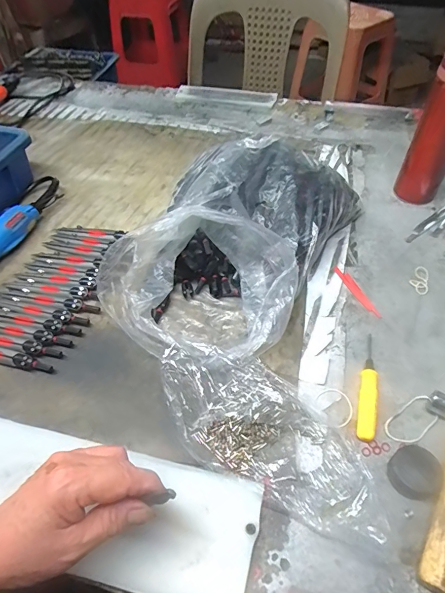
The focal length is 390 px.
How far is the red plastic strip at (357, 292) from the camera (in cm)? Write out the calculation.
Edge pixels: (336, 267), (377, 318)
Real span parallel to the image plane: about 7.7 cm
Apparent span = sqrt((377 - 336)^2 + (318 - 267)^2) = 65 px
Depth = focal length * real span / apparent span = 390 * 7.7 / 65 = 46.2 cm
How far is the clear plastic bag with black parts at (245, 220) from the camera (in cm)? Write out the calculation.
Edge pixels: (324, 162), (143, 347)
Real span parallel to the image plane: about 29.9 cm
Apparent span = sqrt((324 - 143)^2 + (347 - 162)^2) = 259 px
Depth = focal length * real span / apparent span = 390 * 29.9 / 259 = 45.0 cm
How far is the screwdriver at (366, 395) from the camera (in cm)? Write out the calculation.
Edge pixels: (371, 334), (364, 442)
Real span parallel to the image plane: about 10.6 cm
Apparent span = sqrt((371 - 364)^2 + (442 - 334)^2) = 108 px
Depth = focal length * real span / apparent span = 390 * 10.6 / 108 = 38.3 cm
